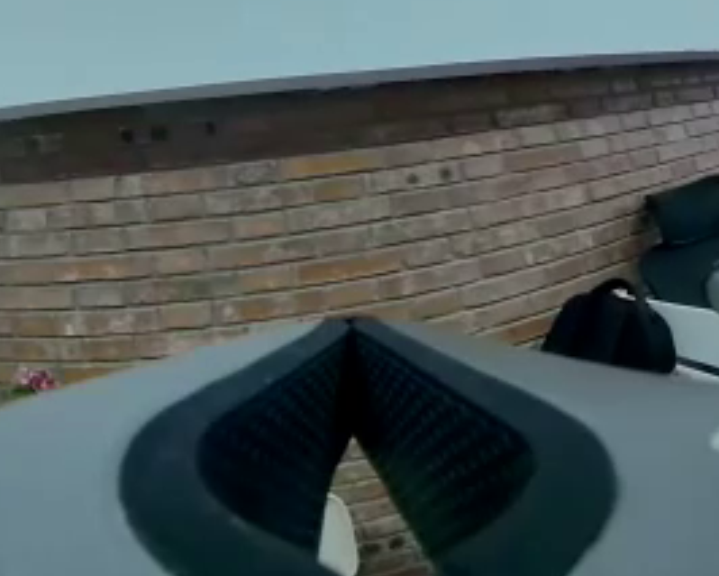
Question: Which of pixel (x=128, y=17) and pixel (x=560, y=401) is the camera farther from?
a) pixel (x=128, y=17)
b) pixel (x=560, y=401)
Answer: a)

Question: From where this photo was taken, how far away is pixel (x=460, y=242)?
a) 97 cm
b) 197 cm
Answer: a)

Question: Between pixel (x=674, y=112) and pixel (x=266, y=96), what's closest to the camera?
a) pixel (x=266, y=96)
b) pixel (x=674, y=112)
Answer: a)

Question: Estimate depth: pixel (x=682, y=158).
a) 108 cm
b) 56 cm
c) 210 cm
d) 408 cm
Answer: a)

